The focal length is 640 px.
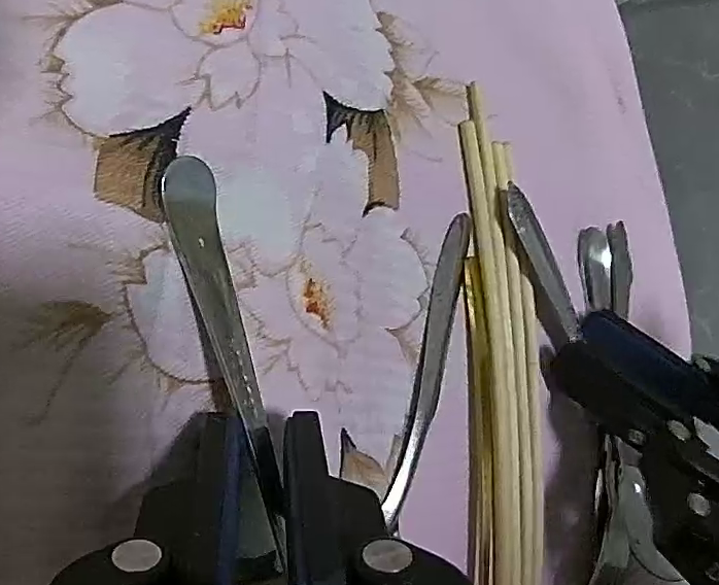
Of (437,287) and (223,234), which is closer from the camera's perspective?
(223,234)

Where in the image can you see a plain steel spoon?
(209, 278)

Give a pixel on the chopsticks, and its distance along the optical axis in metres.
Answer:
(500,358), 0.192 metres

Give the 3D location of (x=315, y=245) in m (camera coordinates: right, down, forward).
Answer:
(-0.010, -0.011, 0.150)

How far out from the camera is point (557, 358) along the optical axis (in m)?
0.203

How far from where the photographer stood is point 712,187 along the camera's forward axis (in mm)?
709

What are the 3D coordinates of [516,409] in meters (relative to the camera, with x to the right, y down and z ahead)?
(0.050, 0.037, 0.194)

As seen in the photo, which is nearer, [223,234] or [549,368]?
[223,234]

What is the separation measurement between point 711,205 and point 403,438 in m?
0.714

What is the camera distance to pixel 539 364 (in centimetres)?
20.7

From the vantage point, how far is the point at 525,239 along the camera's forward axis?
0.669 ft

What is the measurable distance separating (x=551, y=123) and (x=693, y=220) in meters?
0.593

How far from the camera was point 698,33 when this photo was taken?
0.738 meters

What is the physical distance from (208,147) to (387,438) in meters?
0.083

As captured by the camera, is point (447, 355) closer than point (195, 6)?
No

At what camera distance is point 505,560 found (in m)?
0.180

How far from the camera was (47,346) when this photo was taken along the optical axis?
103mm

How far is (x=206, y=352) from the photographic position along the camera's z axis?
0.123 metres

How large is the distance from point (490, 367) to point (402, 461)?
0.153 ft
